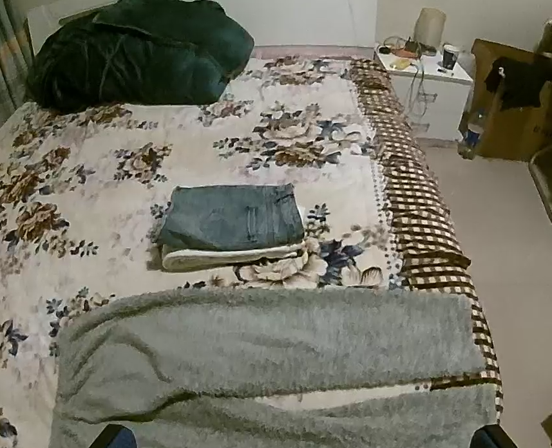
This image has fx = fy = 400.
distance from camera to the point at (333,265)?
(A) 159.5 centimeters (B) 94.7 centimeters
B
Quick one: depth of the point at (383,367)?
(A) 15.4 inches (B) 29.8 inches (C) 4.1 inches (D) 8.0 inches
B
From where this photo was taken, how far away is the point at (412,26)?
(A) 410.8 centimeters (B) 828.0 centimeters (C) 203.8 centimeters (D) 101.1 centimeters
C
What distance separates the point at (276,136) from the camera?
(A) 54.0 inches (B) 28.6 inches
A
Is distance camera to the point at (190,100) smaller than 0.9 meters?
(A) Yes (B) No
B
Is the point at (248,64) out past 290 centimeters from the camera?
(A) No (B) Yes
A
